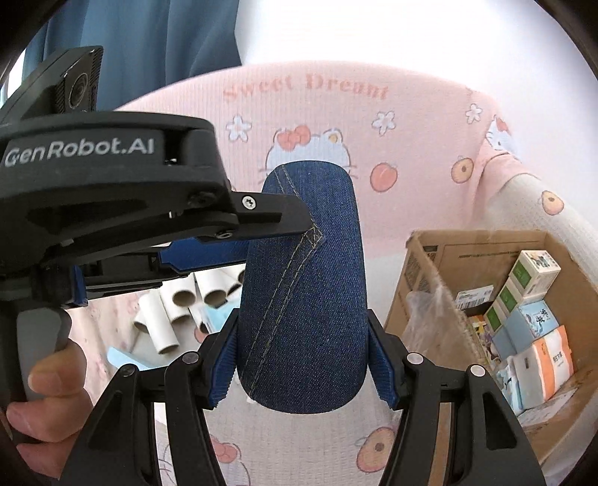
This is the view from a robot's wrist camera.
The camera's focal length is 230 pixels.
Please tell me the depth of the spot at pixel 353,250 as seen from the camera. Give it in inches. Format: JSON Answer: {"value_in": 4.3}
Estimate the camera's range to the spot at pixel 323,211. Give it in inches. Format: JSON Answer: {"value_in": 4.4}
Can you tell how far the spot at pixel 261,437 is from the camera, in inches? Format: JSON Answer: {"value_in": 8.4}
